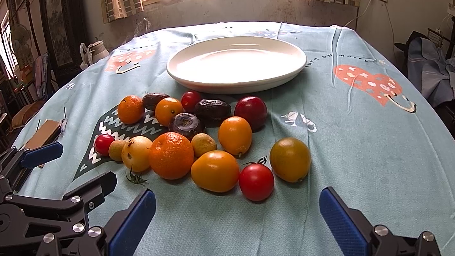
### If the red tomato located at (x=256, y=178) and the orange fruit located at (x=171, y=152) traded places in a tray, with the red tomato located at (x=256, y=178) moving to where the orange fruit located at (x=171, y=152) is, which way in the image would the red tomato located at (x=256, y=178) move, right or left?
left

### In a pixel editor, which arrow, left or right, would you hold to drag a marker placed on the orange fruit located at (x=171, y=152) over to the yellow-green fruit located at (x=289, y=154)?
right

